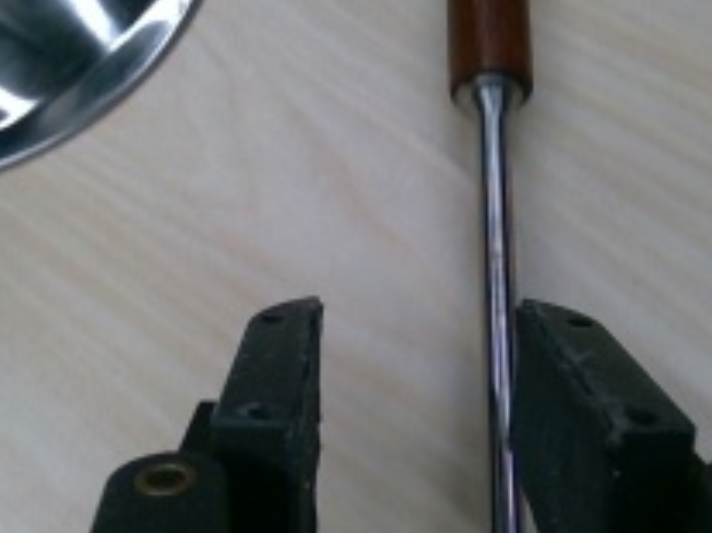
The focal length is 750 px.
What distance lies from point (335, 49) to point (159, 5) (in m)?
0.044

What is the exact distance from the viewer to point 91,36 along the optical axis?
0.179 metres

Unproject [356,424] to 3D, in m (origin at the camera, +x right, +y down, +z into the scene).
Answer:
(0.000, 0.032, 0.148)

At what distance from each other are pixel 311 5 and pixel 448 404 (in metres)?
0.101

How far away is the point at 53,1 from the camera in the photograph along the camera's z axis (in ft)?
0.595

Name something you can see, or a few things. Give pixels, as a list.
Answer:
- shank (500, 318)

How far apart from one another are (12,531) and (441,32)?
0.143 m

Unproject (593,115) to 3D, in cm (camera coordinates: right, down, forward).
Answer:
(5.3, -3.4, 16.9)

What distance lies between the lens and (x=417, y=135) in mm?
170

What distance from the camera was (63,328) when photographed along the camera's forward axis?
0.159 metres

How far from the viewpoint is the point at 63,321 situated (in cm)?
15.9

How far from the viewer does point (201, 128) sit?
6.82 inches

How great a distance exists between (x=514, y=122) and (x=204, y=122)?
70 millimetres

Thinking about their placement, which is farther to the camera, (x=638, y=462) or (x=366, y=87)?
(x=366, y=87)

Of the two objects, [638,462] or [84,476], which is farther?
[84,476]

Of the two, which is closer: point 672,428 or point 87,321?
point 672,428

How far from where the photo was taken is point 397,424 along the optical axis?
0.486 feet

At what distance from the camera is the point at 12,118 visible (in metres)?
0.174
